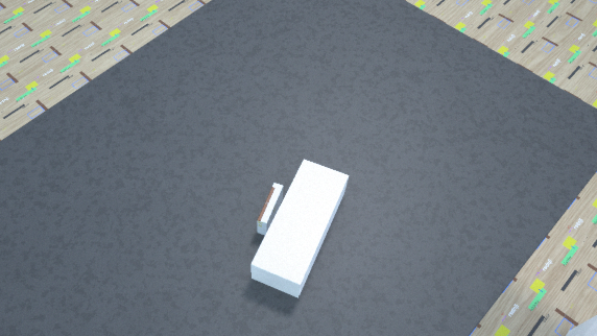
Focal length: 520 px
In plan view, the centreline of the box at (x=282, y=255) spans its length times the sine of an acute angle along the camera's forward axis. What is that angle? ~68°
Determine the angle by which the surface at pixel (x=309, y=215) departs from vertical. ~90°
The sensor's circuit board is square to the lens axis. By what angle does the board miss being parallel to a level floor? ~34°
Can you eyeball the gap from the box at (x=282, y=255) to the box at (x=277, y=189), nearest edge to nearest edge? ~0.3 inches
